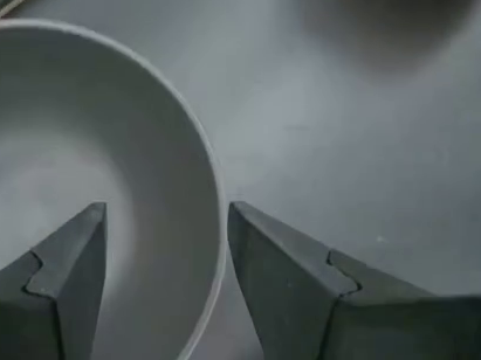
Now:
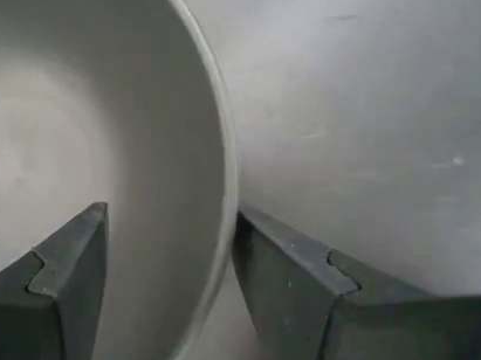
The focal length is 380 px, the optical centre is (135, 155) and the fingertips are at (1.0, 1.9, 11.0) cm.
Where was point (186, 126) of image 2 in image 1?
[183, 190]
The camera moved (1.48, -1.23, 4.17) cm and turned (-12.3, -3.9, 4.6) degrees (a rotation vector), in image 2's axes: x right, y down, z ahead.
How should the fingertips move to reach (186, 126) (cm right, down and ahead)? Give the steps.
In image 1: (183, 190)
Lens distortion: small
Corrected for the turn = (183, 190) rotated by (12.3, 3.9, -4.6) degrees = (209, 103)
Parallax in x = 209 - 186 = 23 px
Pixels from centre = 209 - 135 = 74 px
Depth = (focal length * move right - pixels from centre * move ahead) / parallax = (380 * 1.48 - 74 * 4.17) / 23 = (562.4 - 308.58) / 23 = 253.82 / 23 = 11.0 cm
Right of the camera = (x - centre x) * depth / focal length = (186 - 135) * 11.0 / 380 = 1.5 cm
Down from the camera = (y - centre y) * depth / focal length = (126 - 155) * 11.0 / 380 = -0.8 cm
From the fingertips = (right, down, depth) - fingertips = (1.5, -0.8, 11.0) - (1.0, 1.9, 11.0) = (0.5, -2.7, 0.0) cm
Would the fingertips close on that exact spot? no
